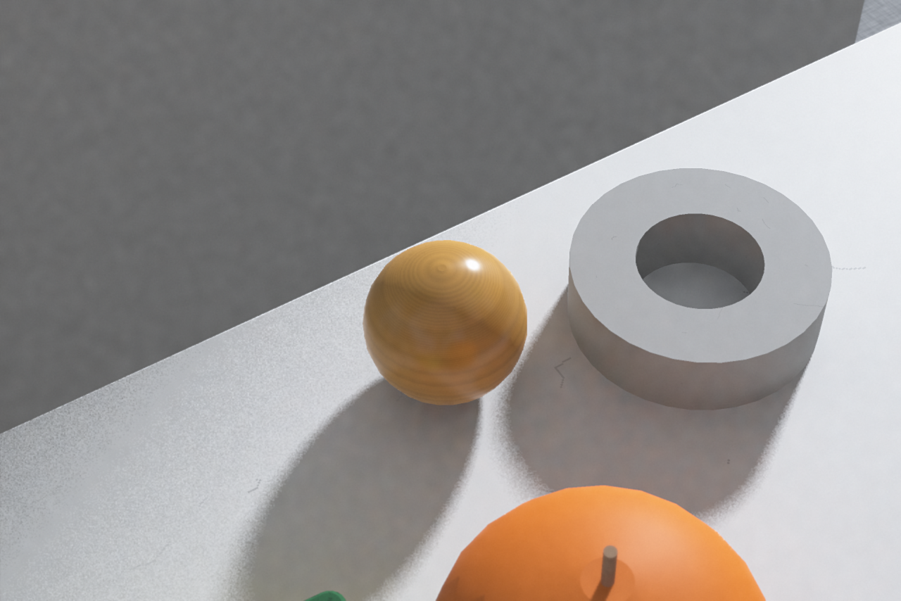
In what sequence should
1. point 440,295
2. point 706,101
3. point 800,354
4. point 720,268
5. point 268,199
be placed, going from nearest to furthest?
point 440,295 → point 800,354 → point 720,268 → point 268,199 → point 706,101

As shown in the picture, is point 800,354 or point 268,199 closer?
point 800,354

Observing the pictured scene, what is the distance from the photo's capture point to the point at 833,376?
0.370 metres

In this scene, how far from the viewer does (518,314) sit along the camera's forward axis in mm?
350

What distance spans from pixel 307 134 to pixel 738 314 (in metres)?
0.469

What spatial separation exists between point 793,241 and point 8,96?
0.426 m

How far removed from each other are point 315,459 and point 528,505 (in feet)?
0.283

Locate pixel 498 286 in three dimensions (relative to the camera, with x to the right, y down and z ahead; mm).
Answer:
(11, -3, 347)

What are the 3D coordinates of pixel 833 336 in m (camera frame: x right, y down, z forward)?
(0.097, 0.009, 0.379)

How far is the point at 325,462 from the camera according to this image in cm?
35.9

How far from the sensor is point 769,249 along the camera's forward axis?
1.223ft

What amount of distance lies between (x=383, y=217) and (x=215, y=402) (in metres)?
0.508

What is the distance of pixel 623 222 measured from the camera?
38.0cm

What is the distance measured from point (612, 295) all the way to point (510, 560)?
10.8 cm

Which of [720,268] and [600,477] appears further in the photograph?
[720,268]

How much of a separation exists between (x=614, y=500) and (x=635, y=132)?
68.8 centimetres

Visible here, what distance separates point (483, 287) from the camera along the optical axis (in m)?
0.344

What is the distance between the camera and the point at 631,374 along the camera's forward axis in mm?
363

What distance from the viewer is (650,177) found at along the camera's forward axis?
390 millimetres

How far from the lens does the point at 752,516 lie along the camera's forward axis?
1.132 feet

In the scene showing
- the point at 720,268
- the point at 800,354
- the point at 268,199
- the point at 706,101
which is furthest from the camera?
the point at 706,101

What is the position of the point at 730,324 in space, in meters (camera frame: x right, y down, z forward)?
(0.067, 0.006, 0.358)

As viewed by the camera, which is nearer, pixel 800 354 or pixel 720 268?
pixel 800 354
